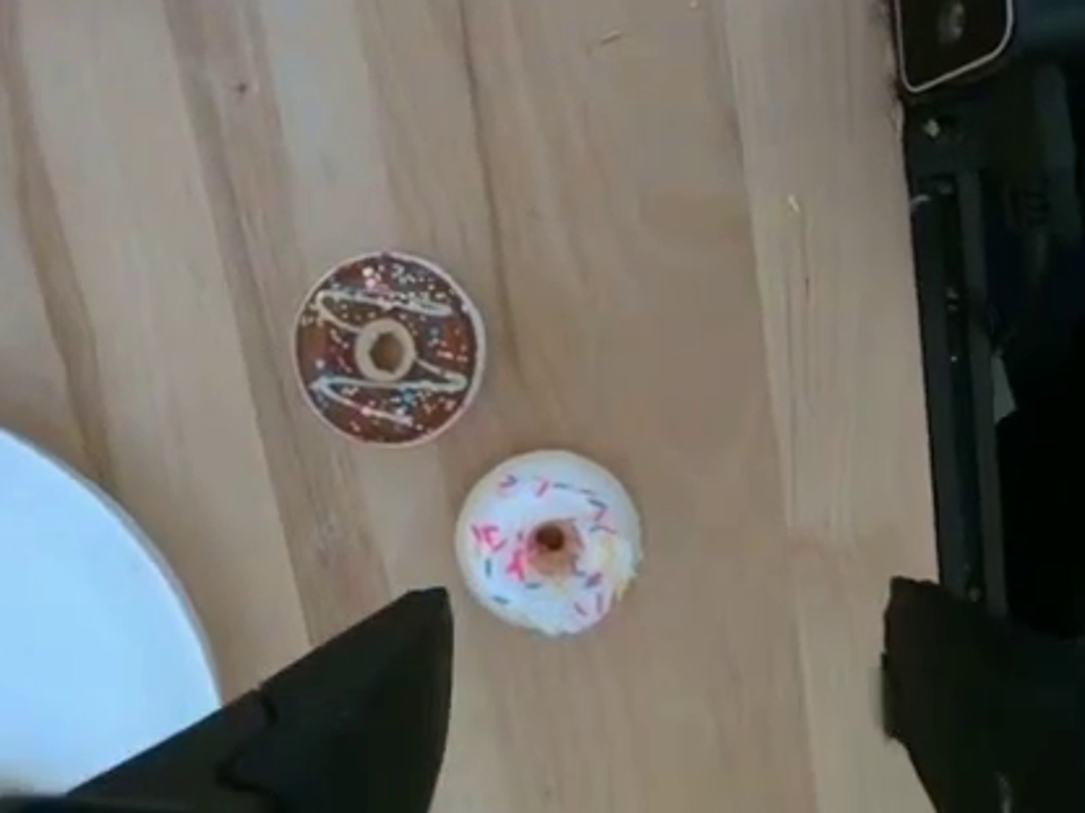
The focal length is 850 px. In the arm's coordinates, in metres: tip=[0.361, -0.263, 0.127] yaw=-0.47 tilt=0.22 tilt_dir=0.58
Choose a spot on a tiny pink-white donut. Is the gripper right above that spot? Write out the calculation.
Tiny pink-white donut: at (554, 538)
Spot straight below the gripper: (575, 460)
Offset right in the image ≈ -0.006 m
Offset up in the image ≈ -0.021 m
Image right, in the arm's axes = (cos(yaw), sin(yaw)) = (cos(-0.47), sin(-0.47)) = (0.892, -0.453)
Image up, in the arm's axes = (-sin(yaw), cos(yaw)) = (0.453, 0.892)
Move = offset right × image right + offset up × image up = -0.006 × (0.892, -0.453) + (-0.021) × (0.453, 0.892) = (-0.015, -0.016) m
Goal = tip + move = (0.361, -0.263) + (-0.015, -0.016) = (0.346, -0.279) m
Length of the move = √((-0.015)² + (-0.016)²) = 0.022 m
Lined up (within 0.02 m)? 0.022 ≥ 0.02, so no
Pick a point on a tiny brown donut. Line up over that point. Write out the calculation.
Tiny brown donut: at (387, 350)
Spot straight below the gripper: (575, 460)
Offset right in the image ≈ -0.047 m
Offset up in the image ≈ 0.029 m
Image right, in the arm's axes = (cos(yaw), sin(yaw)) = (cos(-0.47), sin(-0.47)) = (0.892, -0.453)
Image up, in the arm's axes = (-sin(yaw), cos(yaw)) = (0.453, 0.892)
Move = offset right × image right + offset up × image up = -0.047 × (0.892, -0.453) + 0.029 × (0.453, 0.892) = (-0.029, 0.047) m
Goal = tip + move = (0.361, -0.263) + (-0.029, 0.047) = (0.332, -0.216) m
Length of the move = √((-0.029)² + 0.047²) = 0.055 m
Lined up before moving (within 0.02 m)? 0.055 ≥ 0.02, so no
